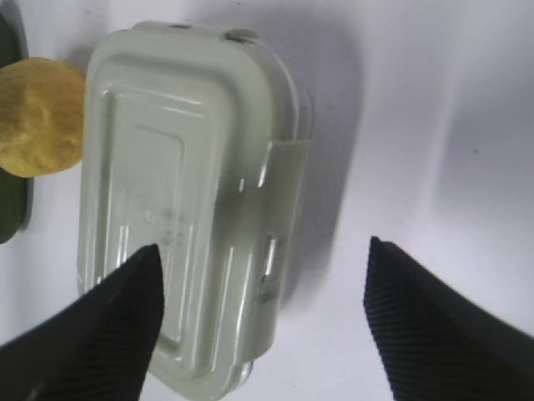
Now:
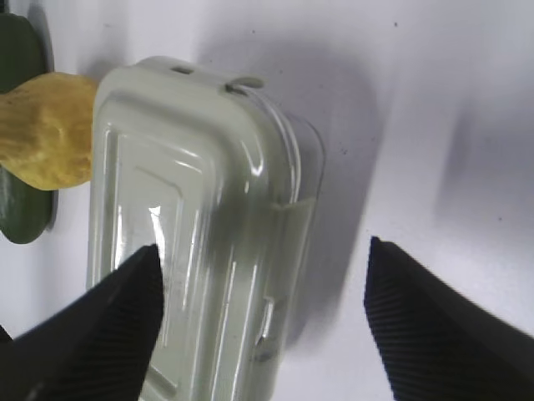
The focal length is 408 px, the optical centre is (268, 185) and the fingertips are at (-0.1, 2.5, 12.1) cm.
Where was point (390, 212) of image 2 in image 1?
[376, 161]
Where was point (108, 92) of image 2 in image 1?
[104, 56]
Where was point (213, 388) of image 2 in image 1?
[217, 338]
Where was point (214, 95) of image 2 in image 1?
[216, 43]
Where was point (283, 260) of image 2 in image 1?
[284, 198]
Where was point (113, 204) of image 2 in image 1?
[109, 168]
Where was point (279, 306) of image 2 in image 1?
[280, 243]
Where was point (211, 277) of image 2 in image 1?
[215, 219]
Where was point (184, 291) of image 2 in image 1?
[188, 241]
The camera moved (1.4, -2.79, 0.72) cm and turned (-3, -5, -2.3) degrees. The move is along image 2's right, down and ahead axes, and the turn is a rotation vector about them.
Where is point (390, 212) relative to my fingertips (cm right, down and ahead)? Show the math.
Match in image 1: (376, 161)
Lens distortion: small
With the camera's turn undone = (376, 161) rotated by (3, 5, 2.3) degrees = (417, 144)
Shift in y = 144 - 212 = -68 px
Pixels from centre = 144 - 185 = -41 px
Depth = (focal length * move down - pixels from centre * move ahead) / shift = (408 * (-2.79) - (-41) * 0.72) / (-68) = (-1138.32 - (-29.52)) / (-68) = -1108.8 / (-68) = 16.3 cm
Right of the camera = (x - centre x) * depth / focal length = (390 - 268) * 16.3 / 408 = 4.9 cm
Down from the camera = (y - centre y) * depth / focal length = (212 - 185) * 16.3 / 408 = 1.1 cm
From the fingertips = (right, down, depth) - fingertips = (4.9, 1.1, 16.3) - (-0.1, 2.5, 12.1) = (5.0, -1.4, 4.2) cm
Between the fingers? no
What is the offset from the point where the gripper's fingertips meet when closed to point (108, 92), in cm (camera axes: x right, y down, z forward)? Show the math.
Match in image 1: (104, 56)
Lens distortion: small
With the camera's turn undone = (104, 56) rotated by (3, 5, 2.3) degrees = (147, 31)
Shift in y = 31 - 92 = -61 px
Pixels from centre = 31 - 185 = -154 px
Depth = (focal length * move down - pixels from centre * move ahead) / shift = (408 * (-2.79) - (-154) * 0.72) / (-61) = (-1138.32 - (-110.88)) / (-61) = -1027.44 / (-61) = 16.8 cm
Right of the camera = (x - centre x) * depth / focal length = (108 - 268) * 16.8 / 408 = -6.6 cm
Down from the camera = (y - centre y) * depth / focal length = (92 - 185) * 16.8 / 408 = -3.8 cm
From the fingertips = (right, down, depth) - fingertips = (-6.6, -3.8, 16.8) - (-0.1, 2.5, 12.1) = (-6.5, -6.3, 4.7) cm
Between the fingers? no
